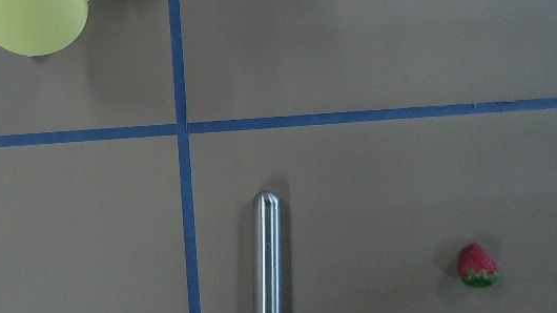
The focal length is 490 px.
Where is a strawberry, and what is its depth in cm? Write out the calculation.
Position in the image: (478, 269)
Opposite edges: (463, 281), (489, 255)
Apparent size = √((489 - 463)² + (281 - 255)²) = 37 px
Actual size ≈ 3.2 cm
Depth = focal length · actual size / apparent size = 490 · 3.2 / 37 = 42.4 cm
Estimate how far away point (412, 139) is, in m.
0.438
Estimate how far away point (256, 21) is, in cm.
44.0
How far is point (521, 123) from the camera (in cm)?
44.4
